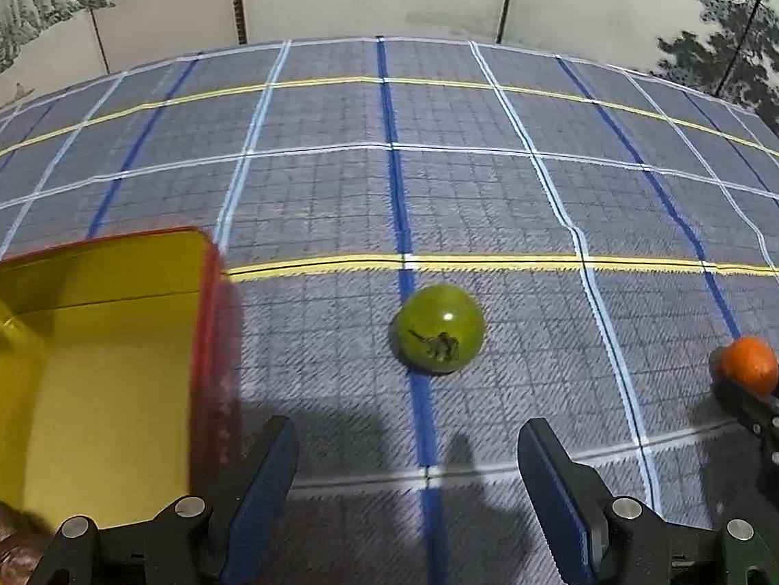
Question: Suppose each object is pasted where the other one was. Is the green fruit near x=440, y=323 now to the left or right of the orange fruit near x=747, y=361?
1) left
2) right
Answer: 2)

Question: Suppose this photo were printed on window glass so it reads correctly from indoors. Seen from outdoors, is the orange fruit near x=747, y=361 to the right or left of the green fruit near x=440, y=323?
1) right
2) left
Answer: 2)

